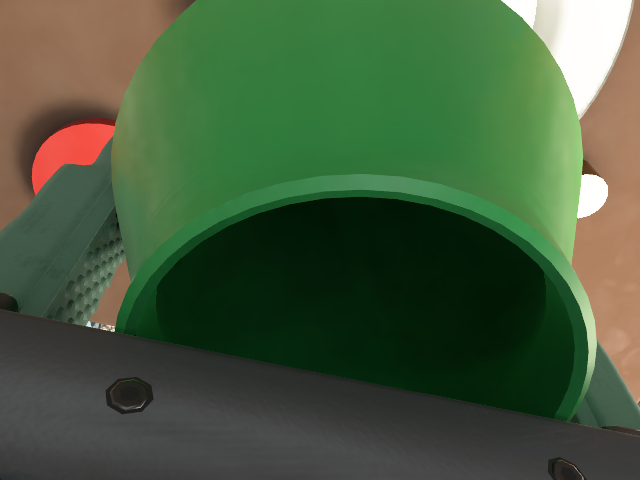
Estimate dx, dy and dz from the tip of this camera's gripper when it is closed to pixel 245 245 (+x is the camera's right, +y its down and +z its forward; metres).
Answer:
(-0.021, 0.013, 0.005)

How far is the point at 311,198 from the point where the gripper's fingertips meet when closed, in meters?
0.097

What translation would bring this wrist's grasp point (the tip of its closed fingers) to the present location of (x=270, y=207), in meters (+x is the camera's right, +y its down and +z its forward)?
(-0.005, 0.008, -0.096)

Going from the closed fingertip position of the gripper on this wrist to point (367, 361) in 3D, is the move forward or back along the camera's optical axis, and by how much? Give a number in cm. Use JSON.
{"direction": "back", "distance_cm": 2.1}

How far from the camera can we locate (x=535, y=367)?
0.080 meters

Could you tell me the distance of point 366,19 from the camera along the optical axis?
74mm

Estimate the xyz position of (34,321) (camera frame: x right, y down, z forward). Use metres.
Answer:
(-0.032, 0.009, 0.062)

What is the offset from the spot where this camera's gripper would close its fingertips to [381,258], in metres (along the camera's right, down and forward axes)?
(0.018, 0.017, 0.012)

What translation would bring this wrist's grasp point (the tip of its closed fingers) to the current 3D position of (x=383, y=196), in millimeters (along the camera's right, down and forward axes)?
(6, 7, -97)

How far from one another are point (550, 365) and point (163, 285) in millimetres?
76

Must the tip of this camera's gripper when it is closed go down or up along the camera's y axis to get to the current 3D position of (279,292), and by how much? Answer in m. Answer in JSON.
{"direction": "down", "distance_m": 0.026}

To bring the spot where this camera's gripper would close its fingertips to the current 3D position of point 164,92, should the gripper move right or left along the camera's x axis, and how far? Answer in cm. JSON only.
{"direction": "left", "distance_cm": 2.3}

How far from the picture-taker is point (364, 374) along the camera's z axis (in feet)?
0.408

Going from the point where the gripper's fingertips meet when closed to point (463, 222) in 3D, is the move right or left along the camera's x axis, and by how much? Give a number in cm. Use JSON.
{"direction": "right", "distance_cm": 3.9}

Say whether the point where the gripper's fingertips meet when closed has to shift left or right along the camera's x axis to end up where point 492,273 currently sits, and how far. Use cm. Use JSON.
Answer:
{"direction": "right", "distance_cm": 4.0}

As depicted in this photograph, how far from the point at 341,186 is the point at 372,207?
0.450 ft

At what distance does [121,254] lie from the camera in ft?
0.397

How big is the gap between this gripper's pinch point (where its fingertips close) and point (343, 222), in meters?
0.034

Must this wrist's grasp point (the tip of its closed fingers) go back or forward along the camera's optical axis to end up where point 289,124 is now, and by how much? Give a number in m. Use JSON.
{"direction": "back", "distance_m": 0.088}

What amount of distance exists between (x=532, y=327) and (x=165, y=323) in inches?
2.42
